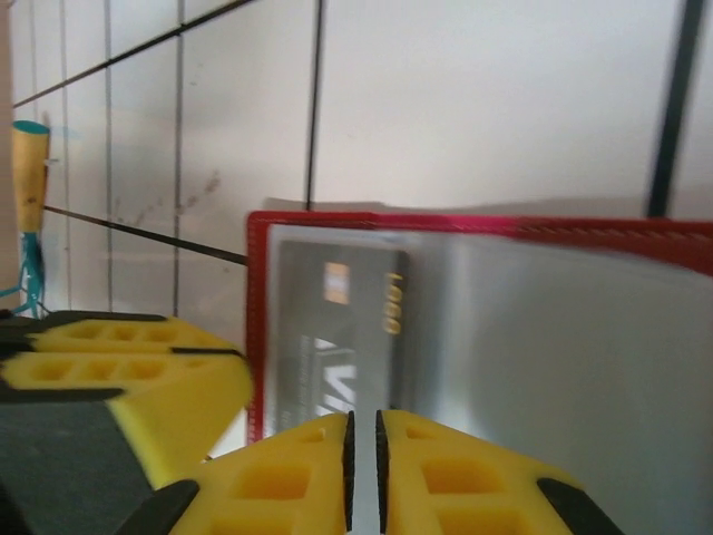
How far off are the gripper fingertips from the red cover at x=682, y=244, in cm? I'd put it at 7.0cm.
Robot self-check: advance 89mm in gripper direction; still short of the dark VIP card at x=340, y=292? No
